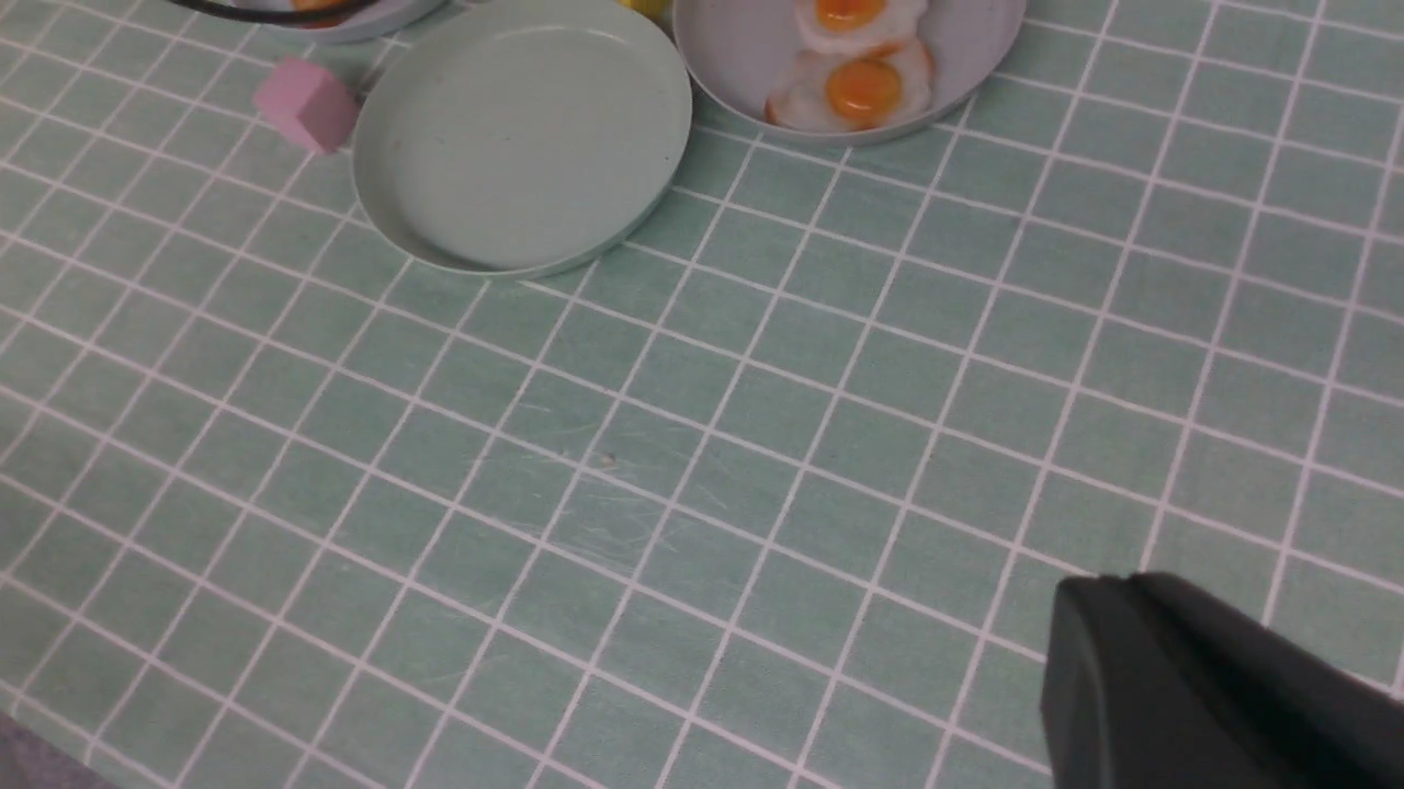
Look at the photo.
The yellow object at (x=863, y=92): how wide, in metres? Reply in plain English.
Measured across, the yellow object at (x=863, y=92) comes to 0.039 m.
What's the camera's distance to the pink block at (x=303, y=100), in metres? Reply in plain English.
Seen from the camera, the pink block at (x=303, y=100) lies at a depth of 0.543 m.
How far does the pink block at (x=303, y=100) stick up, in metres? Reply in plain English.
The pink block at (x=303, y=100) rises 0.040 m from the work surface.
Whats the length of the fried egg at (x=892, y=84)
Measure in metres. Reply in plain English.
A ruler laid along the fried egg at (x=892, y=84) would read about 0.085 m.
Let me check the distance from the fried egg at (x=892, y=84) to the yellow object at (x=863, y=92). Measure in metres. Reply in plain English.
As the crow flies, the fried egg at (x=892, y=84) to the yellow object at (x=863, y=92) is 0.015 m.
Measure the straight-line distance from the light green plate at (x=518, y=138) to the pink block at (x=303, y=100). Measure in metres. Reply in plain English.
The direct distance between the light green plate at (x=518, y=138) and the pink block at (x=303, y=100) works out to 0.116 m.
